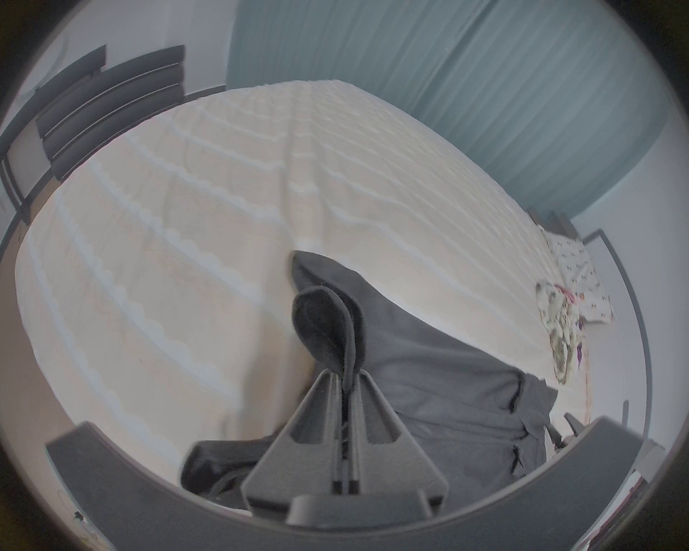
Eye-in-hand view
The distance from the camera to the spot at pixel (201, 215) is 16.6 cm.
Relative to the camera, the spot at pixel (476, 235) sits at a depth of 36.0 cm.
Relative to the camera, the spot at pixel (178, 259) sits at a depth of 13.9 cm.
